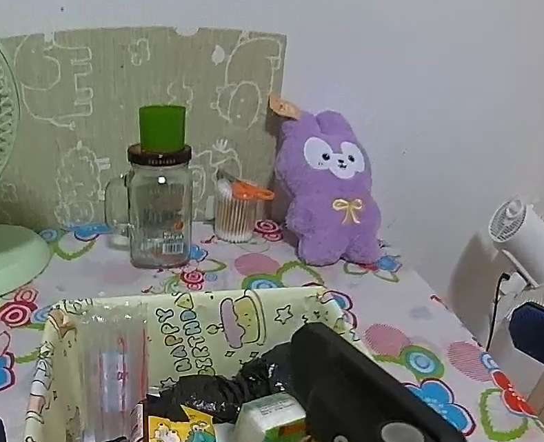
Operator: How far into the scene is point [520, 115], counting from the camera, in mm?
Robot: 749mm.
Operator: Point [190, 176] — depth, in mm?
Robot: 469mm.
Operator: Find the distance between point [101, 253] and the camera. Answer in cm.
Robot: 50.0cm.
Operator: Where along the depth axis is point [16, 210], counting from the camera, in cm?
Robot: 53.0cm.
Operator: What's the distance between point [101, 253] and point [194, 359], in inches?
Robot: 10.8in.
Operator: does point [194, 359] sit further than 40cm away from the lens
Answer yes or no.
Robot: No.
